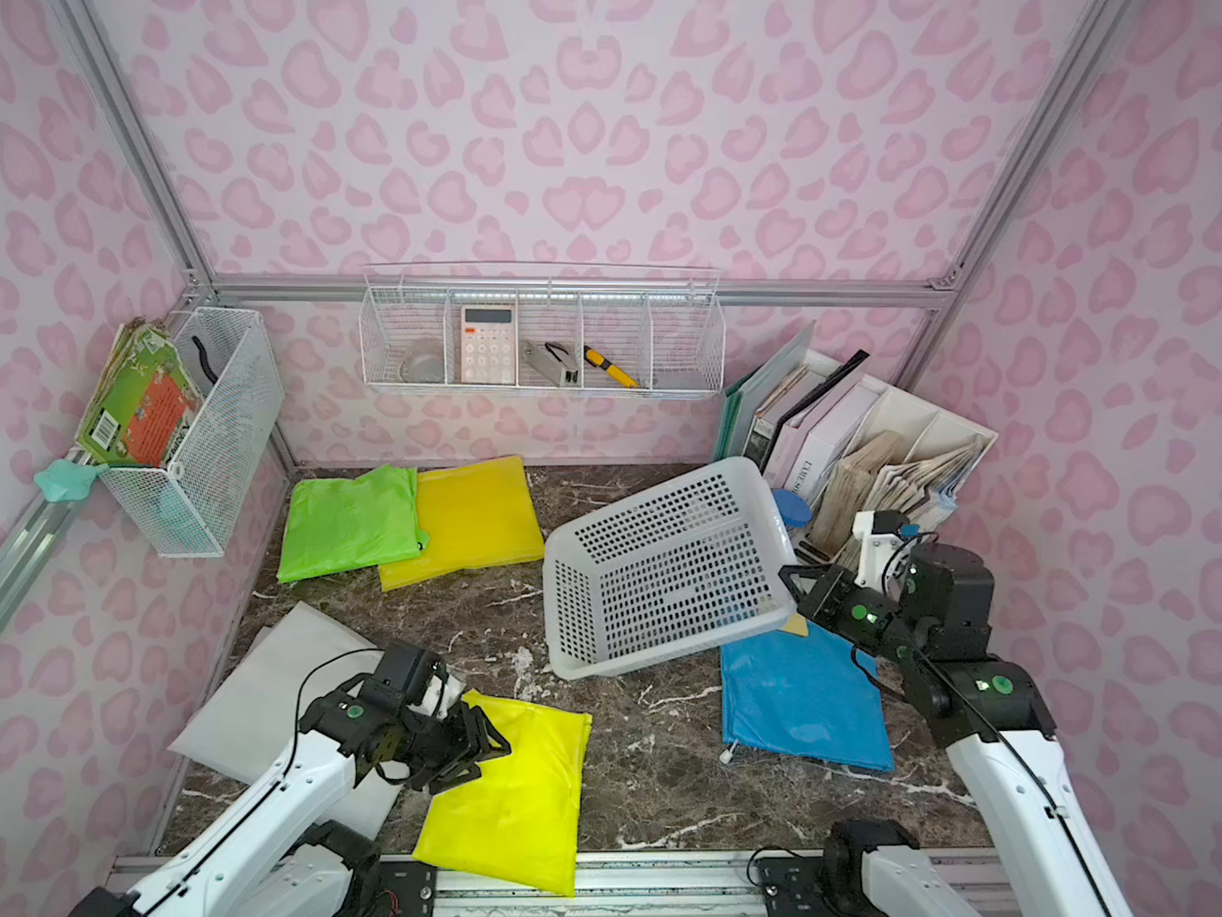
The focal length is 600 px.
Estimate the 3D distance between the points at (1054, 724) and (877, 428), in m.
0.643
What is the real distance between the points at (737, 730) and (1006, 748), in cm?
41.9
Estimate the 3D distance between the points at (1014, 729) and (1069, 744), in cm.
49.1
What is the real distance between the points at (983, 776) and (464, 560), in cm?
77.4
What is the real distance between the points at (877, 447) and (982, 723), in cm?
60.3
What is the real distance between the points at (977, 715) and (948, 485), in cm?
46.5
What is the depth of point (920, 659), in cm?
53.6
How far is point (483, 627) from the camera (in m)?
0.998
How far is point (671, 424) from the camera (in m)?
1.205
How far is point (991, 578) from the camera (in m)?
0.512
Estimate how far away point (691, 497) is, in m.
0.908
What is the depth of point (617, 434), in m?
1.232
